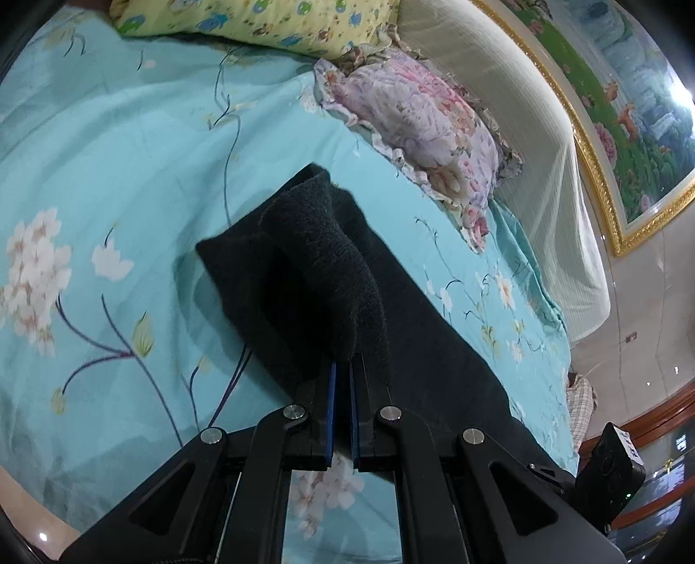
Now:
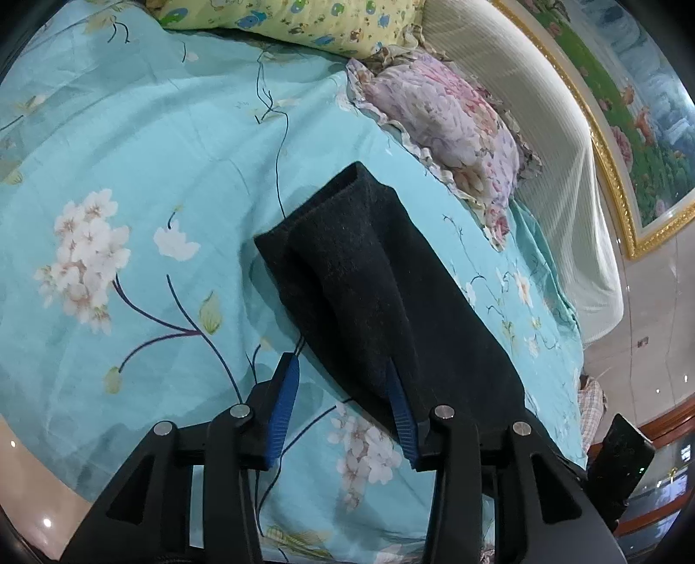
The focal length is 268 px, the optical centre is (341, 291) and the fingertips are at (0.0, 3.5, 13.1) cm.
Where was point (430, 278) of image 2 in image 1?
[393, 286]
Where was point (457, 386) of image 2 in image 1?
[432, 401]
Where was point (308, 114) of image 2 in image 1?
[265, 116]
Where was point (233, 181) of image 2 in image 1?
[173, 194]
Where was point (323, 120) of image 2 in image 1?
[284, 123]
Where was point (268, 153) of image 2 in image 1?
[214, 161]
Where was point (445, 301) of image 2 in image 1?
[412, 310]
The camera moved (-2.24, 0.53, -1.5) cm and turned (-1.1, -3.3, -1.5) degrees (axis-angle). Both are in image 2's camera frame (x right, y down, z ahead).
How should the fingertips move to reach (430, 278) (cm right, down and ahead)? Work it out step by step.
Match in image 1: (393, 286)
Lens distortion: too large to triangulate
Estimated depth ≈ 20.9 cm
Right of the camera ≈ 7.2 cm
Down from the camera ≈ -1.1 cm
From the fingertips = (right, down, depth) − fingertips = (7.2, -1.1, 20.9) − (0.0, 3.5, 13.1) = (7.2, -4.6, 7.8) cm
Would the fingertips close on that exact spot? no
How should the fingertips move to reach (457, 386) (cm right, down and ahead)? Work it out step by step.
Match in image 1: (432, 401)
Lens distortion: too large to triangulate
Estimated depth ≈ 19.4 cm
Right of the camera ≈ 9.4 cm
Down from the camera ≈ 7.7 cm
From the fingertips = (right, down, depth) − fingertips = (9.4, 7.7, 19.4) − (0.0, 3.5, 13.1) = (9.4, 4.2, 6.3) cm
Would the fingertips close on that exact spot? no
